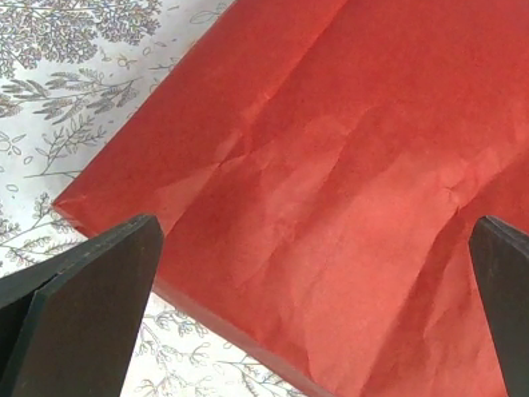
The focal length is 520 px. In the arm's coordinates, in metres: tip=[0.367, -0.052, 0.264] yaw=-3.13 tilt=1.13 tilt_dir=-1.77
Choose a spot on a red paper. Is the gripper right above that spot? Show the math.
Red paper: pixel (396, 90)
Spot straight below the gripper: (222, 243)
Offset right in the picture ≈ 0.093 m
Offset up in the picture ≈ 0.087 m
Picture right, in the arm's axes = (cos(yaw), sin(yaw)) = (cos(-3.13), sin(-3.13)) = (-1.000, -0.012)
Picture up, in the arm's axes = (-sin(yaw), cos(yaw)) = (0.012, -1.000)
Move = offset right × picture right + offset up × picture up = 0.093 × (-1.000, -0.012) + 0.087 × (0.012, -1.000) = (-0.092, -0.088) m
Target = tip + move = (0.367, -0.052) + (-0.092, -0.088) = (0.275, -0.140) m
Length of the move = √((-0.092)² + (-0.088)²) = 0.127 m
Lined up (within 0.02 m)? 0.127 ≥ 0.02, so no
